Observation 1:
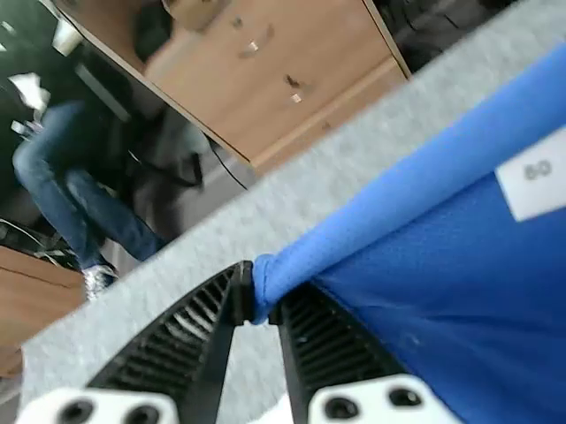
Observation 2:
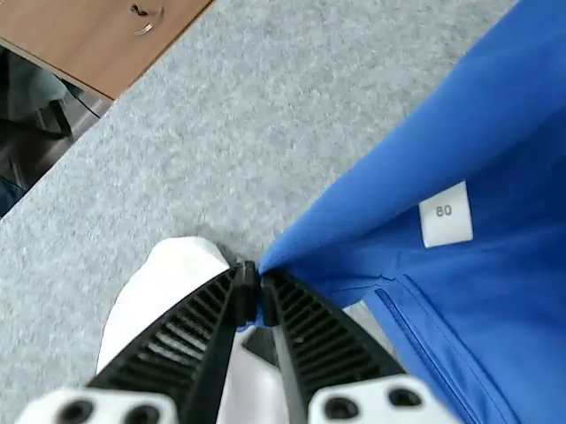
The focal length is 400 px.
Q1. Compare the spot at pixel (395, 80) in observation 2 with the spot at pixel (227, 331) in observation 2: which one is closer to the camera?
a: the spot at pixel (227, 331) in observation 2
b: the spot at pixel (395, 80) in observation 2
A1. a

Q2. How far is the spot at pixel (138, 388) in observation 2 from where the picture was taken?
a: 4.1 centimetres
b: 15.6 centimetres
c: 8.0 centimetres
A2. c

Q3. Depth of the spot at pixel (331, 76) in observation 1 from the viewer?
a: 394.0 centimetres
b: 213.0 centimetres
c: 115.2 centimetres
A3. c

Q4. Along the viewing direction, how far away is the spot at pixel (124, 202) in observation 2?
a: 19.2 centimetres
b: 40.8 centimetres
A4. b

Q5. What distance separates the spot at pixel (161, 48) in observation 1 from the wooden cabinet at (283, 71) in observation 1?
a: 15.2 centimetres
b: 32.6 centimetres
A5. b

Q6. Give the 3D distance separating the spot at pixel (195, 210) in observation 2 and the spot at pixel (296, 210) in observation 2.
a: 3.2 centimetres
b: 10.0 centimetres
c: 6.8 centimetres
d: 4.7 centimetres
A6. b

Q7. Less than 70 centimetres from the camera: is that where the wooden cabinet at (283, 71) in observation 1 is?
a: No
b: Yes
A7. a

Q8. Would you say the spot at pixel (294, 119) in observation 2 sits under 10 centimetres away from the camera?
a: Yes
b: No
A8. b

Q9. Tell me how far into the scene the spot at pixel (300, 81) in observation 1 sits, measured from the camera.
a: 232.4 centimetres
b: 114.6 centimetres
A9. b

